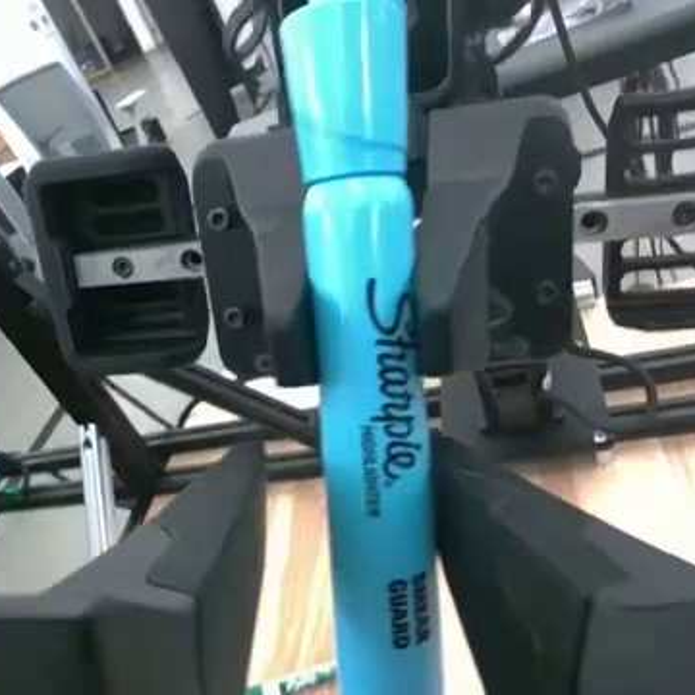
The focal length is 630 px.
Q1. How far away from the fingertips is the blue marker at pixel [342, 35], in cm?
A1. 6.6

